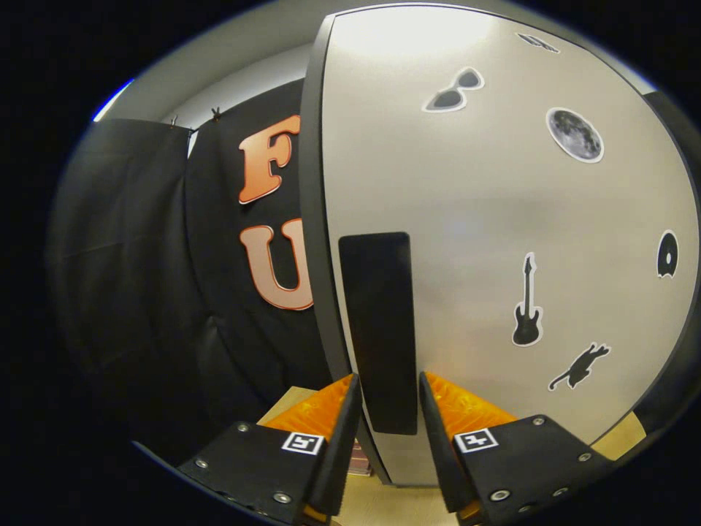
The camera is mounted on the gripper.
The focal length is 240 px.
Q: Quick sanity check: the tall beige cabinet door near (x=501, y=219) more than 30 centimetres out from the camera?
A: no
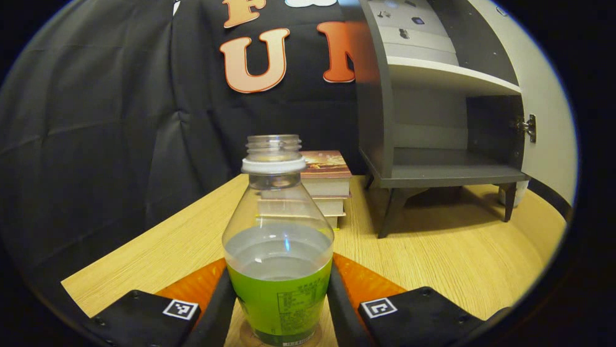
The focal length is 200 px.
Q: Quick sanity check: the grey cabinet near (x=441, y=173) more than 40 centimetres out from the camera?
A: no
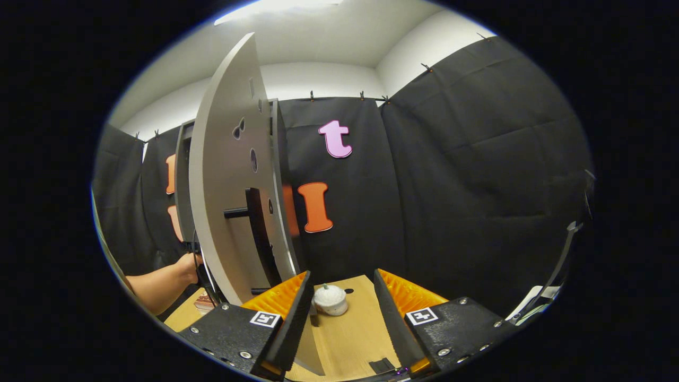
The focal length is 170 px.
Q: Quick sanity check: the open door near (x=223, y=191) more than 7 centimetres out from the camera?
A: yes
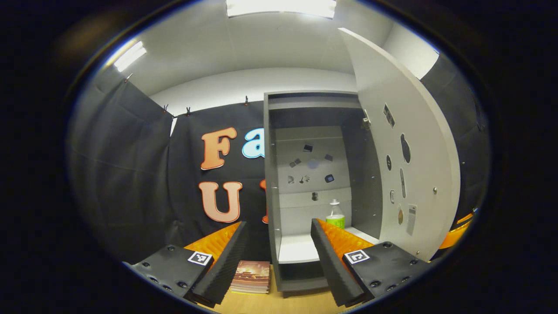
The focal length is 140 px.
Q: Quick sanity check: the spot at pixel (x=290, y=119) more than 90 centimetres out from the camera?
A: no
